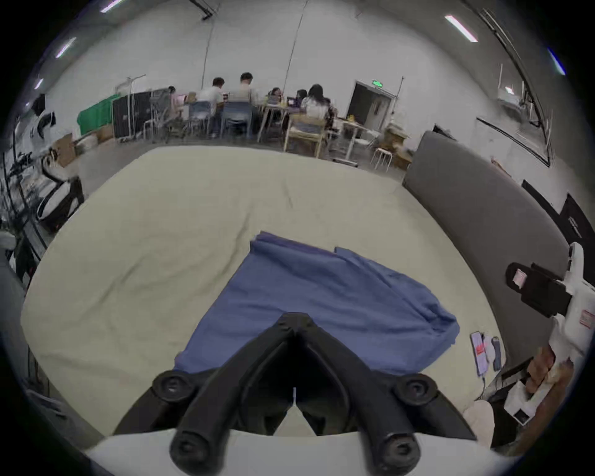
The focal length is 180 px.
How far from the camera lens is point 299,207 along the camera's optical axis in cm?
64.4

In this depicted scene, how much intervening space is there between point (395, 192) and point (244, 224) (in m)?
1.006

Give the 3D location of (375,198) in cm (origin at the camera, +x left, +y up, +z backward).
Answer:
(-41.8, 21.4, -86.7)

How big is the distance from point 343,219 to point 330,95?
577.7 centimetres

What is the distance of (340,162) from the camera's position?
296.7cm

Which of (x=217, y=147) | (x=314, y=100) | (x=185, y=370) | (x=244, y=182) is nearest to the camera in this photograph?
(x=185, y=370)

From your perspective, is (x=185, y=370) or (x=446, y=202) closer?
(x=185, y=370)

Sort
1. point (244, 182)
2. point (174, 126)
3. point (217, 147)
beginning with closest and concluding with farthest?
1. point (244, 182)
2. point (217, 147)
3. point (174, 126)

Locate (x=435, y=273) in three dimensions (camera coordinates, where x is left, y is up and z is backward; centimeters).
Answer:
(-52.8, -13.3, -53.4)

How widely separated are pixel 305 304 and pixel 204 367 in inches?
9.69

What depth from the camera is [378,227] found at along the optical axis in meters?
0.665

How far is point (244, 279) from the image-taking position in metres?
0.384

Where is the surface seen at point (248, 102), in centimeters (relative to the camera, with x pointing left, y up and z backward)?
(74.2, 206.0, -208.0)

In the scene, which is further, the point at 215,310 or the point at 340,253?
the point at 340,253

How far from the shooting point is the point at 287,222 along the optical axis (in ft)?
1.863

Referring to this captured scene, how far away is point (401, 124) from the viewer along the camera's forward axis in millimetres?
4787

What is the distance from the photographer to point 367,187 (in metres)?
0.961

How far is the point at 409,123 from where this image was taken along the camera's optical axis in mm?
4752

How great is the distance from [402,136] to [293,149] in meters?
4.278

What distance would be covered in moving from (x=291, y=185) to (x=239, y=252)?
1.432ft

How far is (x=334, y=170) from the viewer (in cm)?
105.2

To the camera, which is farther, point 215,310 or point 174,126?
point 174,126

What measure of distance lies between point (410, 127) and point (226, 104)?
6.396 m
